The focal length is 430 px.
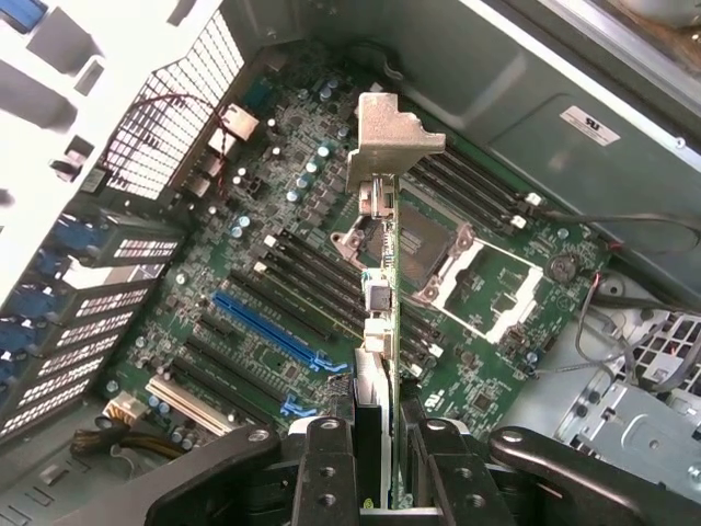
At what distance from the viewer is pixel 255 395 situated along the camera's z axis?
1.101 feet

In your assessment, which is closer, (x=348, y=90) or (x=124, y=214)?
(x=124, y=214)

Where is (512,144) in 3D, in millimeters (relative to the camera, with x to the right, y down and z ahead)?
(114, -87, 302)

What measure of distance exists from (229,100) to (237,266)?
12.1 centimetres

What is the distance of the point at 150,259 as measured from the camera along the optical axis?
291 mm

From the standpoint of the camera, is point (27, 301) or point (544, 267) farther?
point (544, 267)

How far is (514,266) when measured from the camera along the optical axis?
0.34 metres

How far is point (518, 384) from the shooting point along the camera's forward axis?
34.2 centimetres

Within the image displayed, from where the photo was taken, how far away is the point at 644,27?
336 mm

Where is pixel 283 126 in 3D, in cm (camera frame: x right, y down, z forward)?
(-5.1, -10.9, 33.0)

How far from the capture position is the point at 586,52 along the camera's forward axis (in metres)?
0.18

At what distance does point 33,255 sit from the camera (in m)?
0.18

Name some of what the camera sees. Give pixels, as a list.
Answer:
- gpu [379, 295]

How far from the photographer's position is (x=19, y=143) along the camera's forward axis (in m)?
0.34

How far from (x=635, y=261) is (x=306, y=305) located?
0.27 m

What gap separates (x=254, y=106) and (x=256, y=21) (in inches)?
3.25

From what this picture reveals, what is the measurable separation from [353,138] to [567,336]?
233 millimetres

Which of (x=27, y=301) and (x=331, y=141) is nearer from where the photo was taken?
(x=27, y=301)
